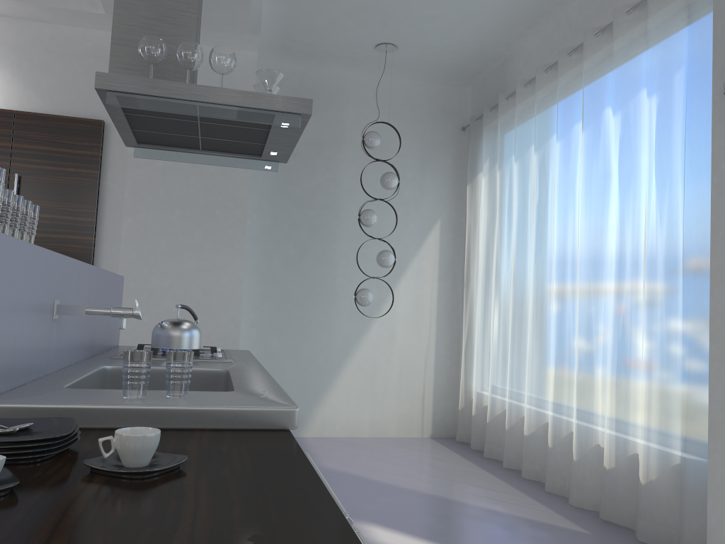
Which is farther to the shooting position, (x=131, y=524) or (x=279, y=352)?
(x=279, y=352)

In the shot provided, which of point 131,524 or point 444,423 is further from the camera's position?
point 444,423

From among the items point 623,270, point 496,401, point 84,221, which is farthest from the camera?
point 496,401

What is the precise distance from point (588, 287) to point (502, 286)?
1.27 metres

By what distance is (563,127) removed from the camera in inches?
174

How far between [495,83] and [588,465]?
3525mm

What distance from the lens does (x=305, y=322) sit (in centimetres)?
587

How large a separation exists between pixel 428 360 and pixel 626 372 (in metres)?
2.65

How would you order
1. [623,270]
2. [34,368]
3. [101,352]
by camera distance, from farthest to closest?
[623,270] > [101,352] > [34,368]

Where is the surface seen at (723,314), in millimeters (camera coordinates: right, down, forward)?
(1653, 193, 2871)

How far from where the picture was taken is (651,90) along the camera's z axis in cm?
352

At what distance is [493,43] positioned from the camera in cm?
533

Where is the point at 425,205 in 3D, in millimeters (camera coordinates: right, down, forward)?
(627, -662, 6210)

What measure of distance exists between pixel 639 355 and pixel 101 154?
12.9ft

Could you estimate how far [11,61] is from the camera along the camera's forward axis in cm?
461

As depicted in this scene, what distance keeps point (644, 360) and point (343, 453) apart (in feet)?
8.69

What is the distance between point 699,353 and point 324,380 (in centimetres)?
351

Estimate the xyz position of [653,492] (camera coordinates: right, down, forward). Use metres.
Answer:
(1.54, 1.17, 3.33)

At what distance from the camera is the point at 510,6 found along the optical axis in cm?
468

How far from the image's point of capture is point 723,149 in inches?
116

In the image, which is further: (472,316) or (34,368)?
(472,316)

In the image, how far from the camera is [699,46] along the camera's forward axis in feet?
10.5

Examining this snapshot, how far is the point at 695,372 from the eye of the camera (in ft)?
10.1
